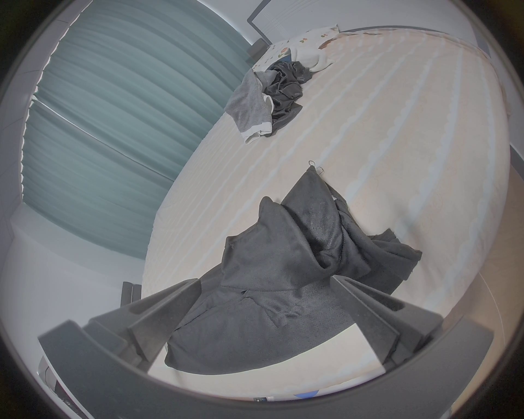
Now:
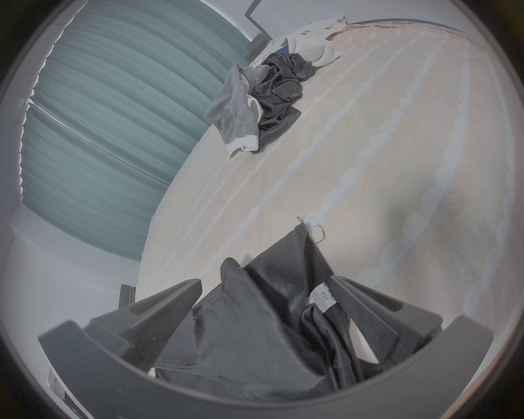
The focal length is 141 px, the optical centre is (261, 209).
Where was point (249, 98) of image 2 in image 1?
[264, 95]
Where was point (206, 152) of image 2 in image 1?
[217, 143]
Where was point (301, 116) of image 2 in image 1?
[303, 109]
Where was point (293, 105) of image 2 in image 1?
[296, 101]
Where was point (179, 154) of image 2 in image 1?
[183, 151]
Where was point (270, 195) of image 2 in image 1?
[285, 158]
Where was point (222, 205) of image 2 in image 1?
[244, 175]
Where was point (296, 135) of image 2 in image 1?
[300, 121]
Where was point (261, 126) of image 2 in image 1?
[273, 116]
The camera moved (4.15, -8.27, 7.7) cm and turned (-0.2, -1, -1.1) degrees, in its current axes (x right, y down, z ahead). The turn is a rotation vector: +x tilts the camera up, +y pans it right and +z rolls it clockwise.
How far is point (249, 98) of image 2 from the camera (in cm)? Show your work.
Same point in image 1: (264, 95)
Lens distortion: too large to triangulate
Depth by eye ~ 22.5 cm
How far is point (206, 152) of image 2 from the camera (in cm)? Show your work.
Same point in image 1: (217, 143)
Lens distortion: too large to triangulate
Depth by eye ~ 60.3 cm
